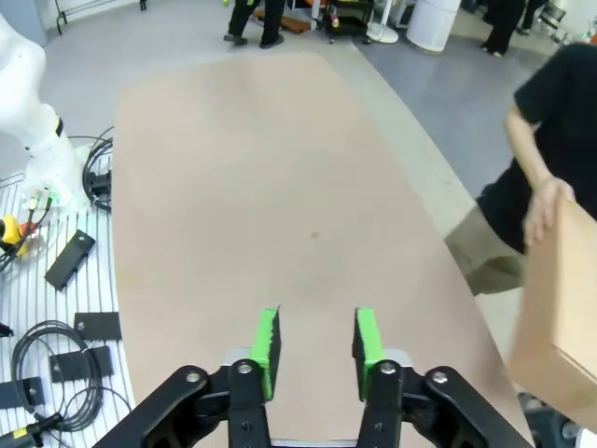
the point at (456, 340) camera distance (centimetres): 51.6
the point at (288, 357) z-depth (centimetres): 48.2
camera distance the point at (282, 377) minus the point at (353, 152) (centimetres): -24.4
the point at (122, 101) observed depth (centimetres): 74.0
